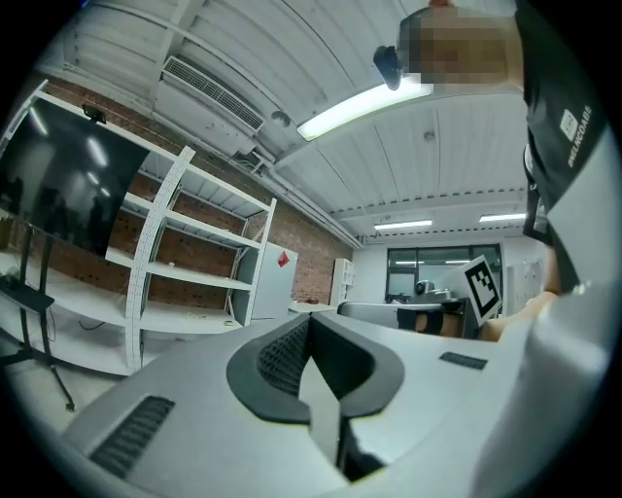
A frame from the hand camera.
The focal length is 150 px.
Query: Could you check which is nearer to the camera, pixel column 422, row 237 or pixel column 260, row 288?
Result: pixel column 260, row 288
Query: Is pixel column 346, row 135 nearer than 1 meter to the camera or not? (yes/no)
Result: no
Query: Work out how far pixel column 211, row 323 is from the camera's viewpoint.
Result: 1.08 meters
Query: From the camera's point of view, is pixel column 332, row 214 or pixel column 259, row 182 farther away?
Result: pixel column 332, row 214
